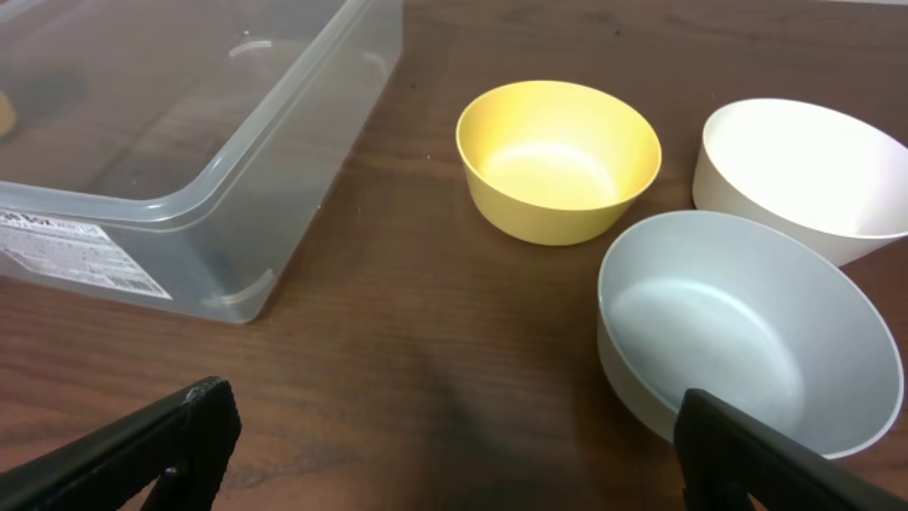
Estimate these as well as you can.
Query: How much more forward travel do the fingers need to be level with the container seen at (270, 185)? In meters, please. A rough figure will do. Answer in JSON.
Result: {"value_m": 0.13}
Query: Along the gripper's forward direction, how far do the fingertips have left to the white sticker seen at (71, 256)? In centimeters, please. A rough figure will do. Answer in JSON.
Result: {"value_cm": 11}
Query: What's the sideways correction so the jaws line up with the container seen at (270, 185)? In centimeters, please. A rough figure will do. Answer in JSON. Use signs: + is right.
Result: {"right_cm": -8}
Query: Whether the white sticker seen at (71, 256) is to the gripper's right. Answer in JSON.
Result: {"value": false}
